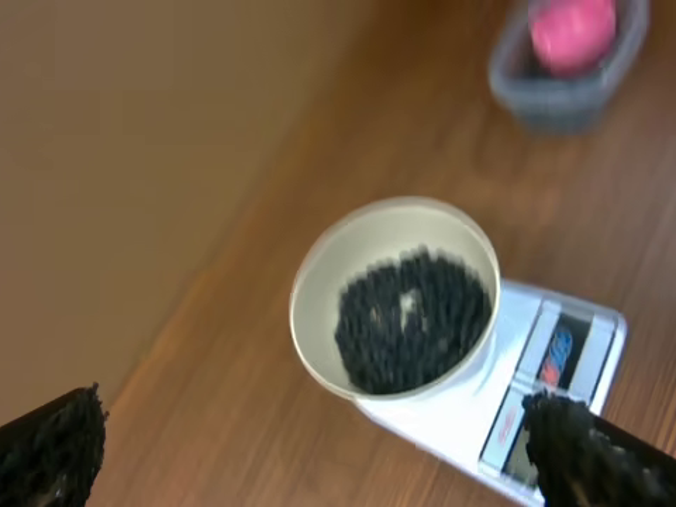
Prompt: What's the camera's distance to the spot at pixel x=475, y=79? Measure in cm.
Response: 55.9 centimetres

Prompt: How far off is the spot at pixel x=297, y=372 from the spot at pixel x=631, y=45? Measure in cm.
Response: 43.1 centimetres

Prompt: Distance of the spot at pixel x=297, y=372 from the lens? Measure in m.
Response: 0.462 metres

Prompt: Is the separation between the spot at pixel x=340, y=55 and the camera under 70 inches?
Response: yes

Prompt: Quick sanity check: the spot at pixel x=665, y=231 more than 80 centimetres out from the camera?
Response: no

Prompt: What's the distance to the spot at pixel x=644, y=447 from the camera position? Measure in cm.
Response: 7.2 centimetres

